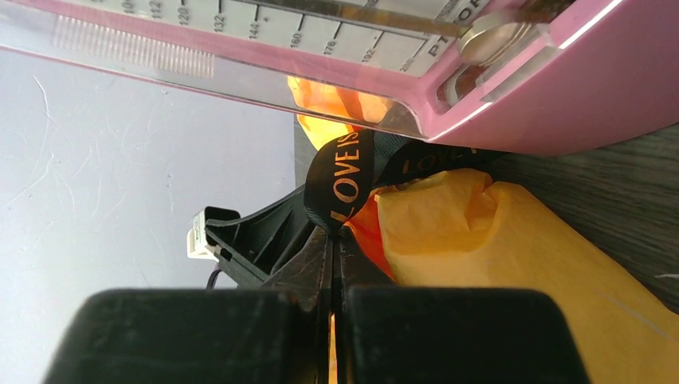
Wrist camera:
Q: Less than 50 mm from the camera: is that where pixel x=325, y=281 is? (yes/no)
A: no
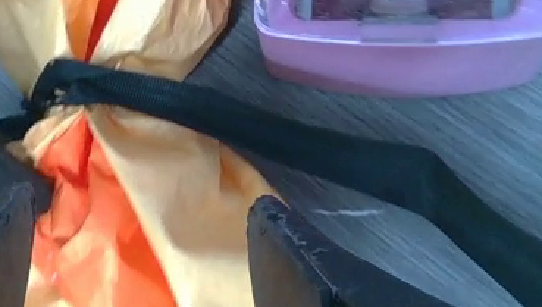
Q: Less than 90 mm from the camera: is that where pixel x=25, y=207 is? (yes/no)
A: no
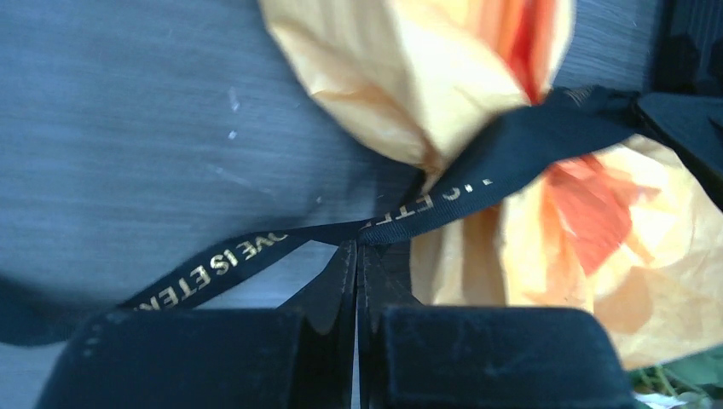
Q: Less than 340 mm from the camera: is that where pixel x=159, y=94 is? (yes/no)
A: yes
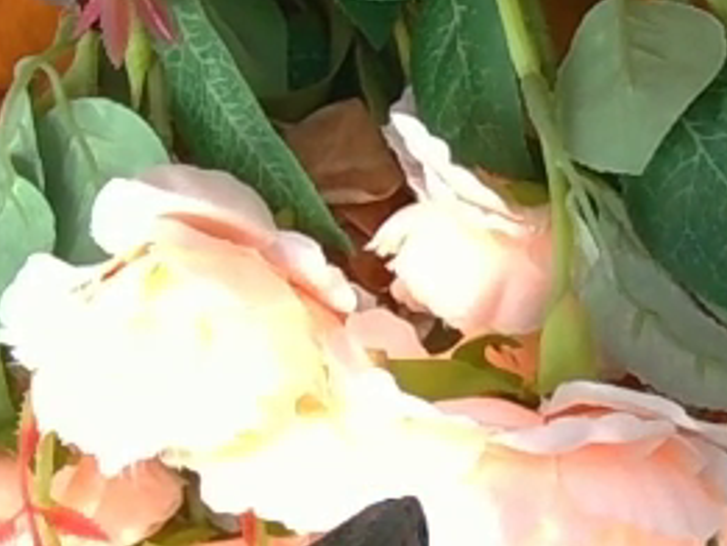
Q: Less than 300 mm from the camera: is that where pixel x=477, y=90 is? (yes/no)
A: yes
